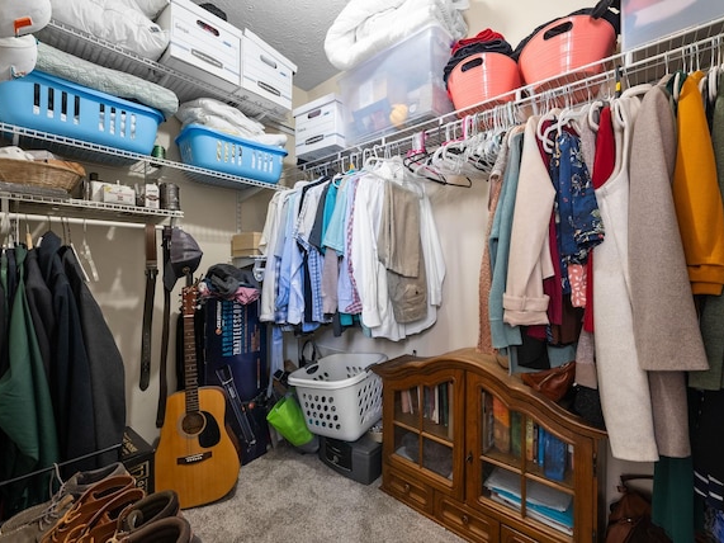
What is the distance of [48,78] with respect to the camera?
4.13 feet

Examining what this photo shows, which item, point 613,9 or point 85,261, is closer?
point 613,9

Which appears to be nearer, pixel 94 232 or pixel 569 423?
pixel 569 423

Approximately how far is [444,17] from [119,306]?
2174 millimetres

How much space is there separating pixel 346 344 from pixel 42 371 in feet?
4.94

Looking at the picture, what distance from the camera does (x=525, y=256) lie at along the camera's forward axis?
38.1 inches

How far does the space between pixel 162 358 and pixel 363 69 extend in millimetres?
1819

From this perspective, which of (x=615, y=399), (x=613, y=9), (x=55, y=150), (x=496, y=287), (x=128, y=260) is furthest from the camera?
(x=128, y=260)

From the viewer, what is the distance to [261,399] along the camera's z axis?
2011 millimetres

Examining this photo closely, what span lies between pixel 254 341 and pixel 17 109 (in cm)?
141

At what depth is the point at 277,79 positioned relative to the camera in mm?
1950

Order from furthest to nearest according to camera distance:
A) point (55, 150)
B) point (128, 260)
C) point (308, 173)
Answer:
point (308, 173) > point (128, 260) > point (55, 150)

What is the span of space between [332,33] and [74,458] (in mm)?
2125

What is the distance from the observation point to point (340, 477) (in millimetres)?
1745

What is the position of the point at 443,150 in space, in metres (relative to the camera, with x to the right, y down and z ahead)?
(0.34, -0.51, 1.42)

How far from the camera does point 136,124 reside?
1493 millimetres

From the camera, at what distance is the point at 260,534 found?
1360 millimetres

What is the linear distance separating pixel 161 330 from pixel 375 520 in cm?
148

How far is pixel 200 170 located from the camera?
1761 mm

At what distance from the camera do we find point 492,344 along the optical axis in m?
1.06

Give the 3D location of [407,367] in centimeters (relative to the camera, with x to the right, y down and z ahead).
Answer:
(21, 44, 156)

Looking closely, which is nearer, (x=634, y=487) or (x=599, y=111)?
(x=599, y=111)

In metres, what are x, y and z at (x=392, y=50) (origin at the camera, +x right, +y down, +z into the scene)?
(0.15, -1.06, 1.63)
